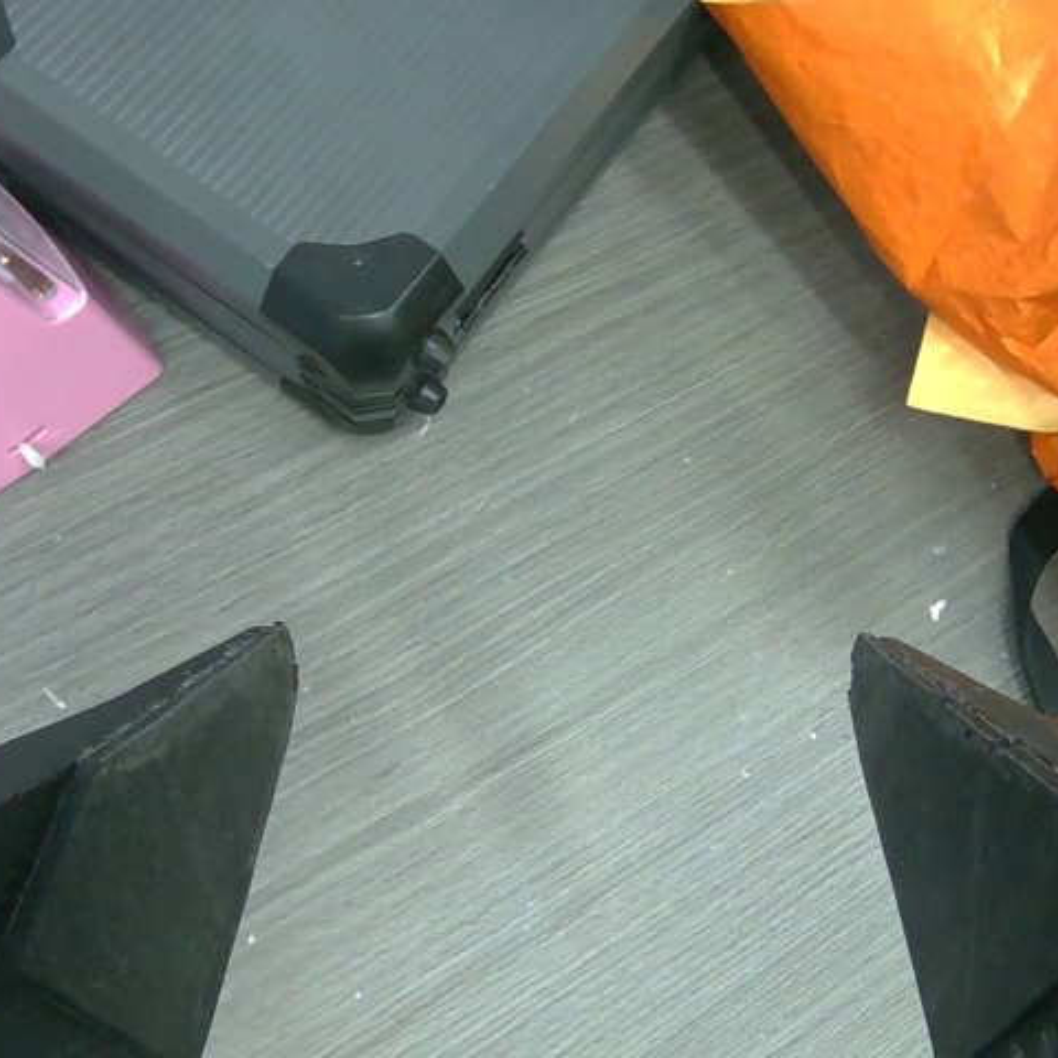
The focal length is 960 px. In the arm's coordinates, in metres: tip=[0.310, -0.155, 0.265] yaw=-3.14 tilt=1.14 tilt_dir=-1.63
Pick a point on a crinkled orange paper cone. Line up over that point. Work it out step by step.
Crinkled orange paper cone: at (1017, 153)
Spot straight below the gripper: (491, 735)
Gap right in the picture ≈ 0.172 m
Gap up in the picture ≈ 0.195 m
Picture right, in the arm's axes = (cos(yaw), sin(yaw)) = (cos(-3.14), sin(-3.14)) = (-1.000, -0.002)
Picture up, in the arm's axes = (-sin(yaw), cos(yaw)) = (0.002, -1.000)
Move = gap right · picture right + gap up · picture up = 0.172 · (-1.000, -0.002) + 0.195 · (0.002, -1.000) = (-0.172, -0.195) m
Target = tip + move = (0.310, -0.155) + (-0.172, -0.195) = (0.138, -0.350) m
Distance to move = √((-0.172)² + (-0.195)²) = 0.260 m
Lined up before the move (within 0.02 m)? 0.260 ≥ 0.02, so no
